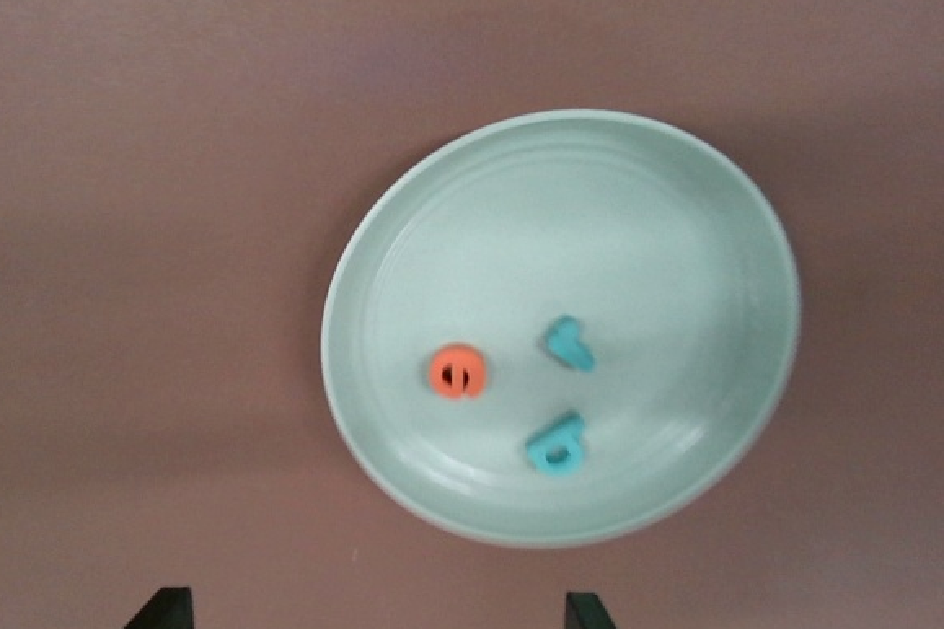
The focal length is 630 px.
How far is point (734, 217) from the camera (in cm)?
24.6
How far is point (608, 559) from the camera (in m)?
0.349
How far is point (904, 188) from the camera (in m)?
0.256
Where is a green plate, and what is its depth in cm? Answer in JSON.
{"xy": [714, 196], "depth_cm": 24.3}
